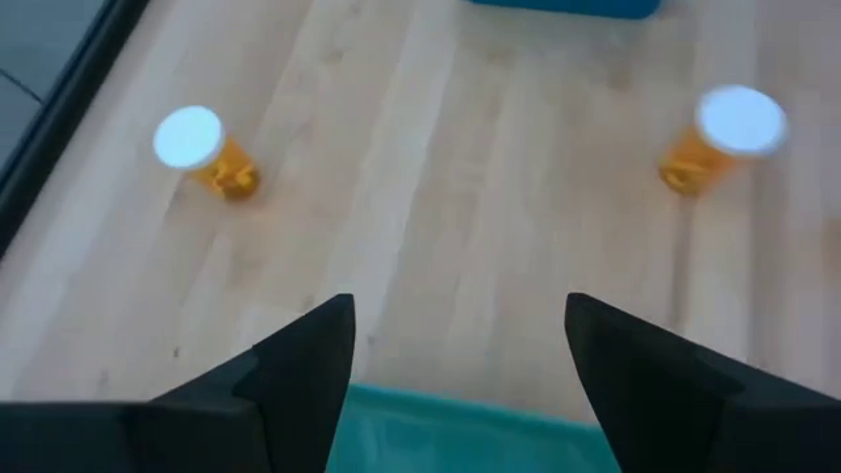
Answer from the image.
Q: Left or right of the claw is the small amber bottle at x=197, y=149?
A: left
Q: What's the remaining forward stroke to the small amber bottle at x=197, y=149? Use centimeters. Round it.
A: ~17 centimeters
